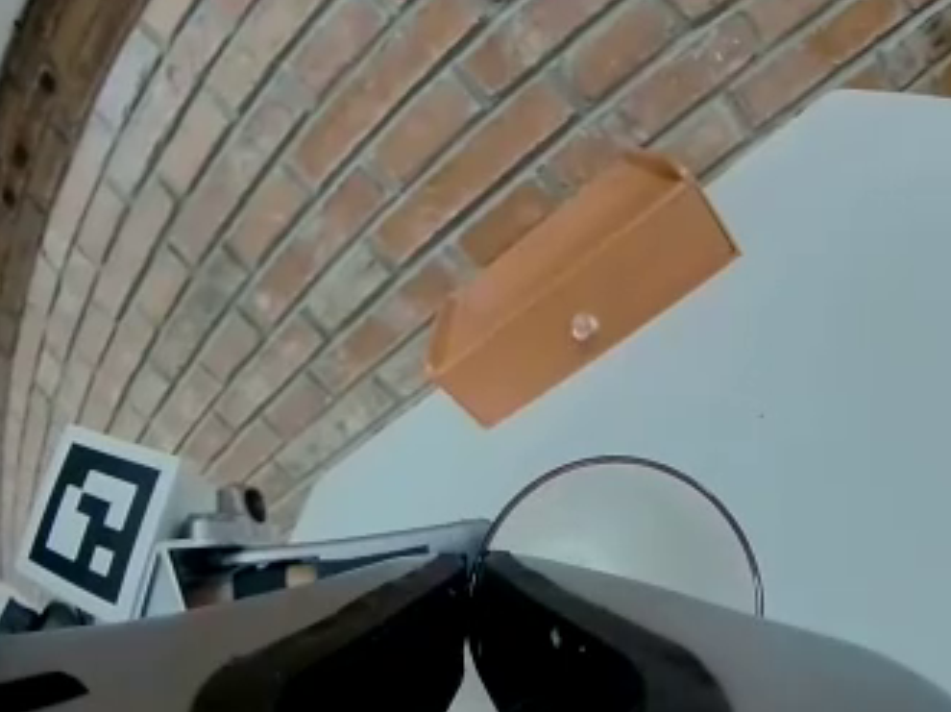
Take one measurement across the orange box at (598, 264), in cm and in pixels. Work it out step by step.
True size ≈ 23.6 cm
Opposite edges: (433, 382), (701, 192)
Size in pixels = sqrt((701 - 433)^2 + (382 - 192)^2) = 329 px
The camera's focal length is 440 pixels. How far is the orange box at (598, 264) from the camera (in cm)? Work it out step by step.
Distance = focal length * true size / size in pixels = 440 * 23.6 / 329 = 31.6 cm
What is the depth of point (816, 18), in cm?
28.5
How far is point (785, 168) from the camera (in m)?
0.30
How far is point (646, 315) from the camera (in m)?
0.30
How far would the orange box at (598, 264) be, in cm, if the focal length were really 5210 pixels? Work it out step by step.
Distance = focal length * true size / size in pixels = 5210 * 23.6 / 329 = 373.7 cm
